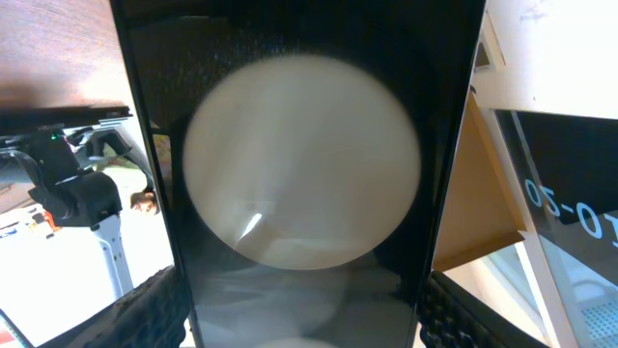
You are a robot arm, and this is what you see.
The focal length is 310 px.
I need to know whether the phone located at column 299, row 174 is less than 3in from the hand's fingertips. Yes
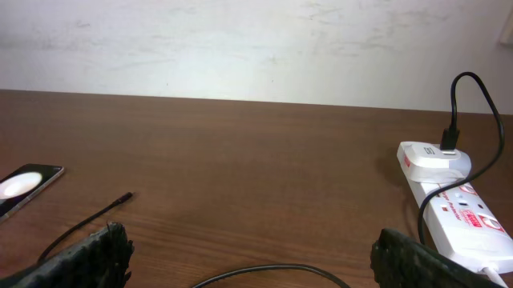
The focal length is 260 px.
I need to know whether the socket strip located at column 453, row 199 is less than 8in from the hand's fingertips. No
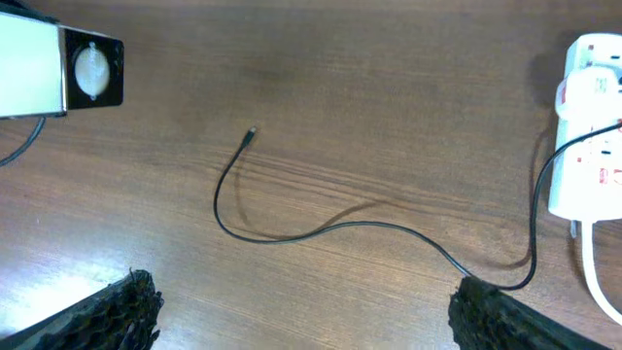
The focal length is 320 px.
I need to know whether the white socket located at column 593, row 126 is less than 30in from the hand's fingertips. Yes
